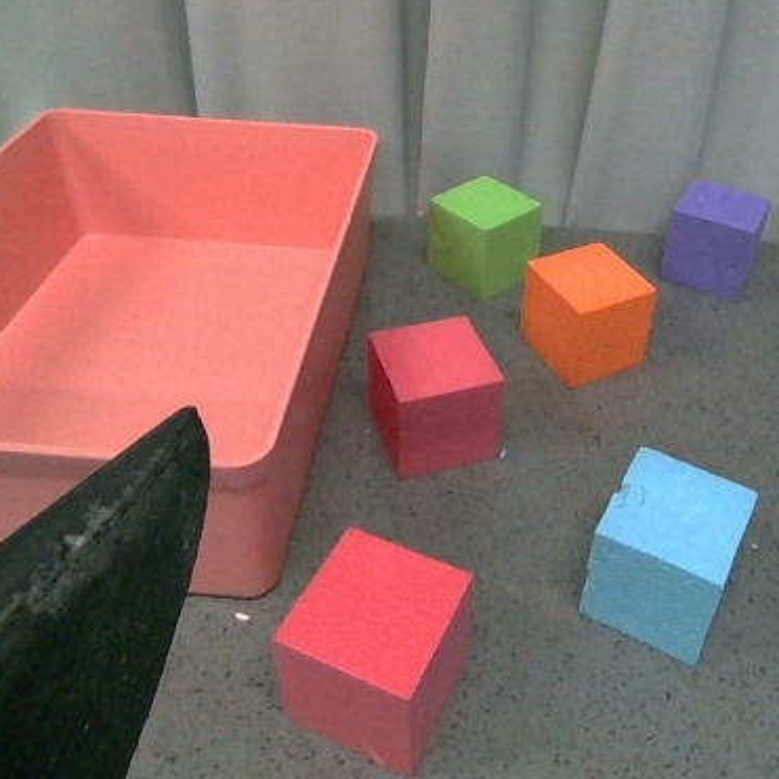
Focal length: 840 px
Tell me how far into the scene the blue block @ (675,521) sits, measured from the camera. Roughly 37.2 cm from the viewpoint.
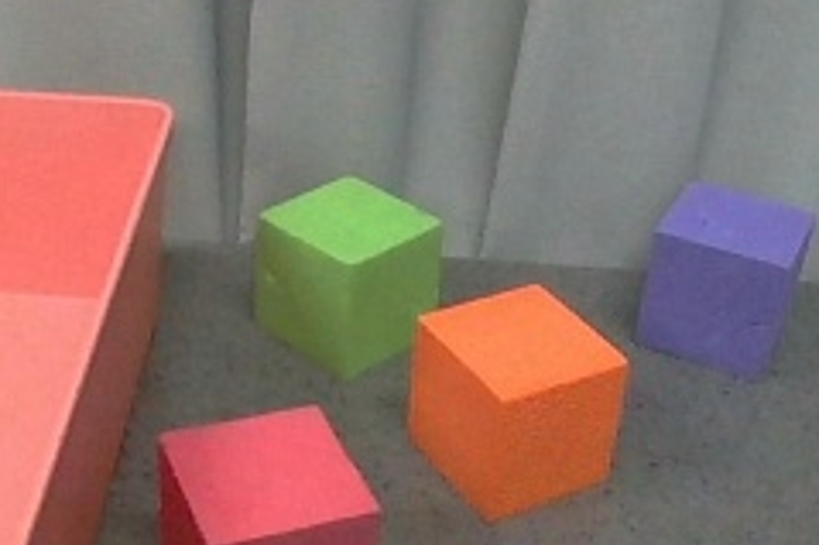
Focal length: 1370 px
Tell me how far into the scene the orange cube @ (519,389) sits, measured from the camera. Roughly 50.9 cm from the viewpoint.
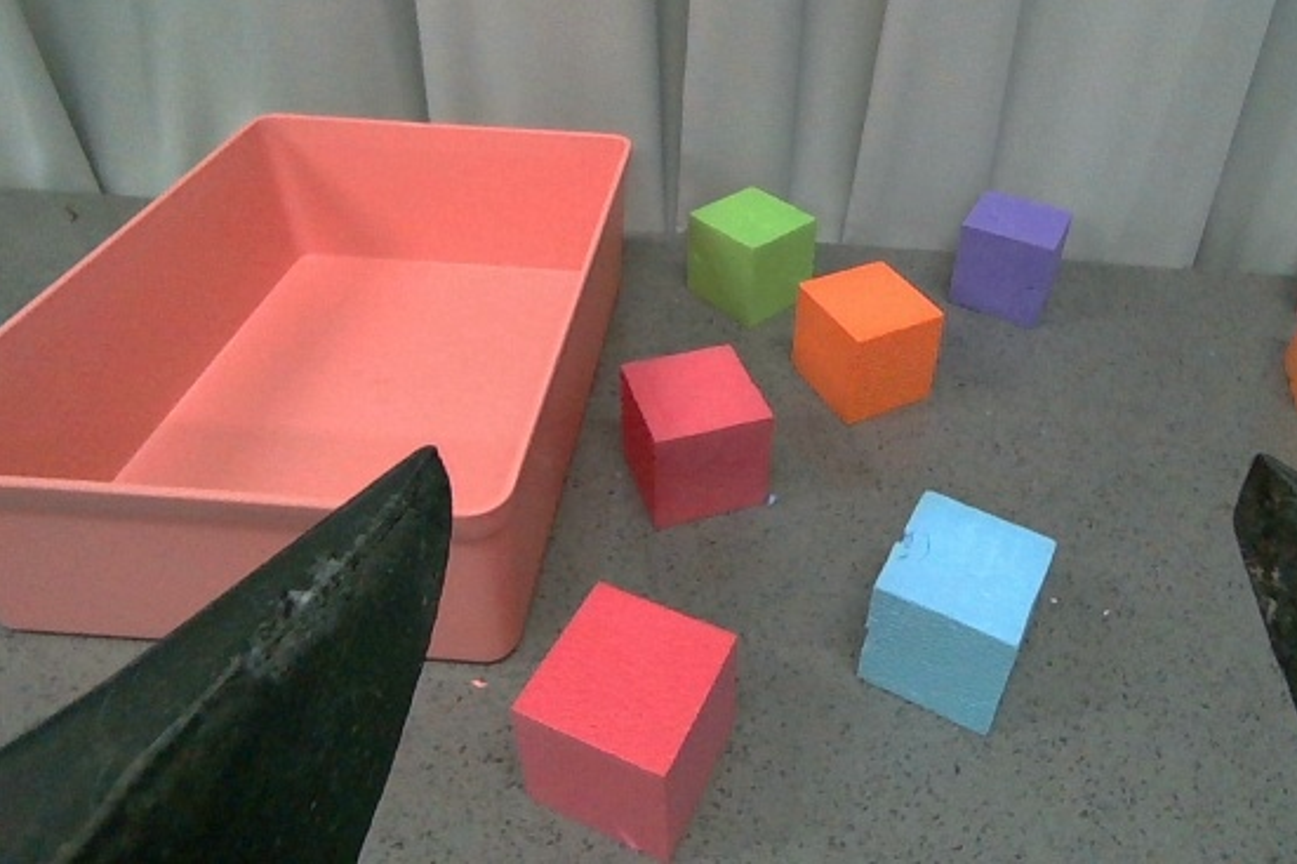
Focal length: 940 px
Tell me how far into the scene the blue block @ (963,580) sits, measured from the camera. Roughly 37.0 cm from the viewpoint.
